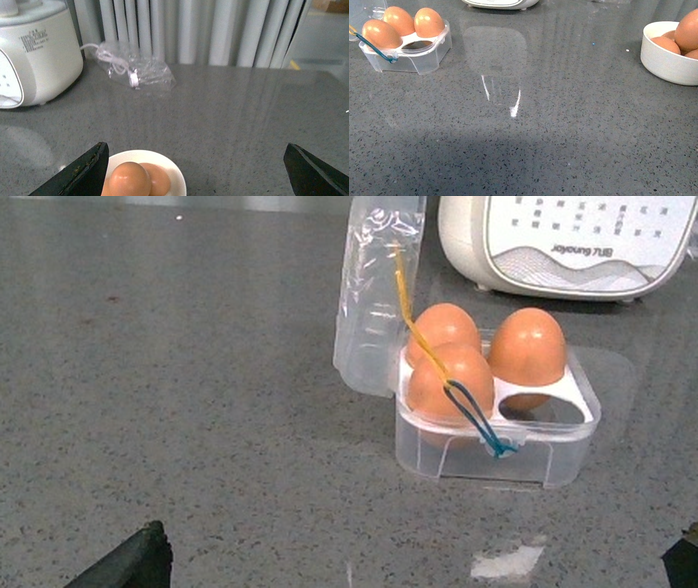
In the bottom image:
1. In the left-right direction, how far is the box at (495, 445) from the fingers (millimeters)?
Close to 52 mm to the right.
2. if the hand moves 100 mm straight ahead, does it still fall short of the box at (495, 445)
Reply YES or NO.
YES
